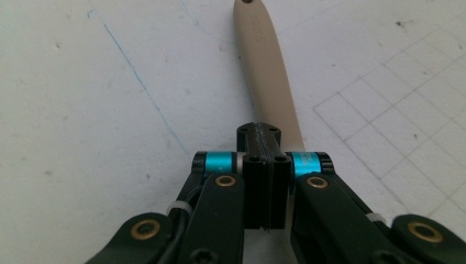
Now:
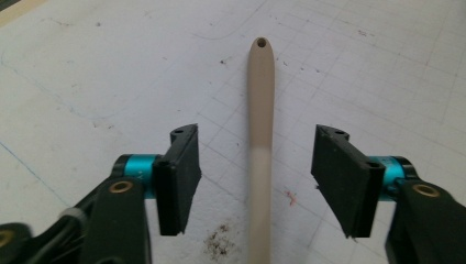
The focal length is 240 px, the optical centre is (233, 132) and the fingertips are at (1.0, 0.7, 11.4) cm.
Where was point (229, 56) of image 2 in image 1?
[409, 19]
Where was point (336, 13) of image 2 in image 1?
out of view
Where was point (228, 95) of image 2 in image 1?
[404, 67]
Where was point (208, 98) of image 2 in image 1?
[376, 63]
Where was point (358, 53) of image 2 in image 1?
out of view
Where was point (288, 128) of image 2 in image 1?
out of view
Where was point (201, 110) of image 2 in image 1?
[365, 75]
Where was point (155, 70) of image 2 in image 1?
[307, 9]
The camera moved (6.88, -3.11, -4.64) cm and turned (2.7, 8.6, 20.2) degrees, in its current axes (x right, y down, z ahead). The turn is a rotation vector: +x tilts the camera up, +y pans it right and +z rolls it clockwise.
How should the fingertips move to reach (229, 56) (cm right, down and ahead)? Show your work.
Match in image 1: (409, 19)
Lens distortion: small
Corrected for the turn = (409, 19) rotated by (-2.7, -8.6, -20.2) degrees = (315, -2)
Shift in x = 315 - 229 = 86 px
Pixels from centre = 315 - 233 = 82 px
Depth = (focal length × move right - pixels from centre × move ahead) / shift = (240 × 6.88 - 82 × (-4.64)) / 86 = (1651.2 - (-380.48)) / 86 = 2031.68 / 86 = 23.6 cm
Right of the camera = (x - centre x) × depth / focal length = (229 - 233) × 23.6 / 240 = -0.4 cm
Down from the camera = (y - centre y) × depth / focal length = (56 - 132) × 23.6 / 240 = -7.5 cm
From the fingertips = (right, down, depth) - fingertips = (-0.4, -7.5, 23.6) - (1.0, 0.7, 11.4) = (-1.4, -8.2, 12.2) cm
Between the fingers? no
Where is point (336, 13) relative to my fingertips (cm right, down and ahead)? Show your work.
Match in image 1: out of view, so can't triangulate
Estimated depth ≈ 25.8 cm
Right of the camera ≈ 11.3 cm
Down from the camera ≈ -12.9 cm
From the fingertips = (right, down, depth) - fingertips = (11.3, -12.9, 25.8) - (1.0, 0.7, 11.4) = (10.3, -13.6, 14.4) cm
Between the fingers? no
